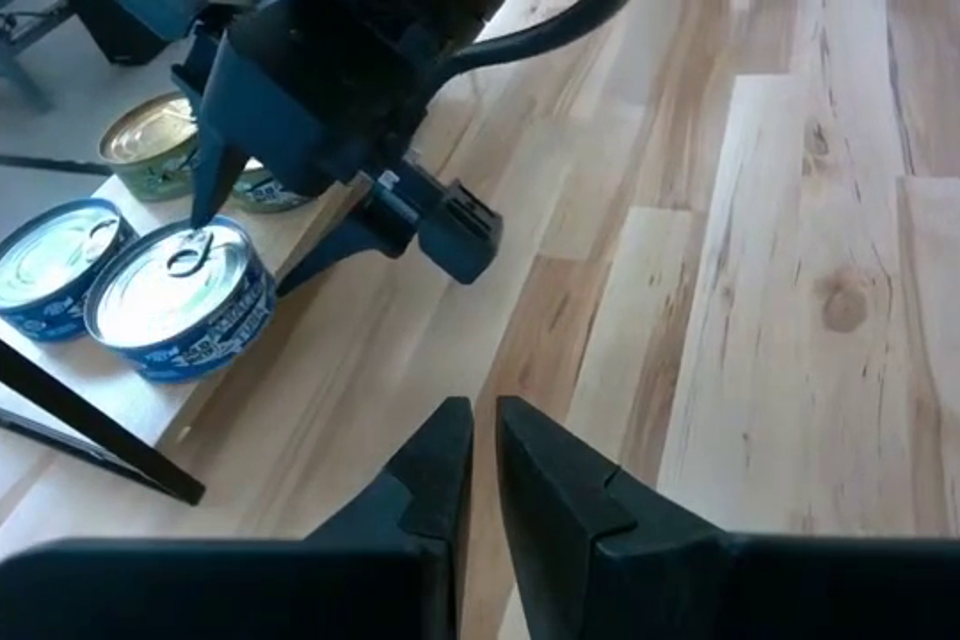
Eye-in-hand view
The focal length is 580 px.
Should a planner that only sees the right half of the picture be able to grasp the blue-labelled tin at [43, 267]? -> no
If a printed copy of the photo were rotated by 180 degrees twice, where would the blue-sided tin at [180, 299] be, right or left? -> left
